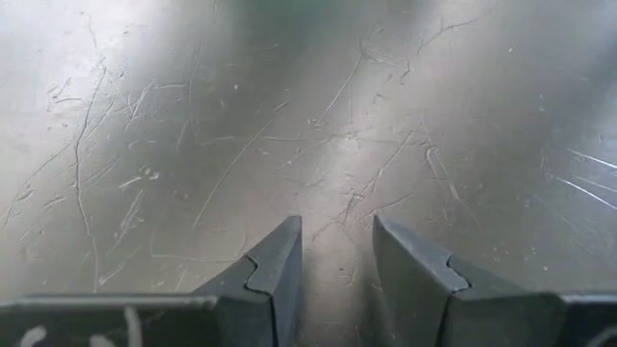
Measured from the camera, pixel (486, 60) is 17.7 centimetres away.
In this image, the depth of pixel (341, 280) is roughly 12.6 centimetres.
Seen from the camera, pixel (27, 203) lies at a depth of 14.8 centimetres.
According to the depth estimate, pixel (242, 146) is 15.7 centimetres from the camera.
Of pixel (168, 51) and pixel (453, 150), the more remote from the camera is pixel (168, 51).
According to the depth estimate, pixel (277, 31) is 19.6 centimetres from the camera.
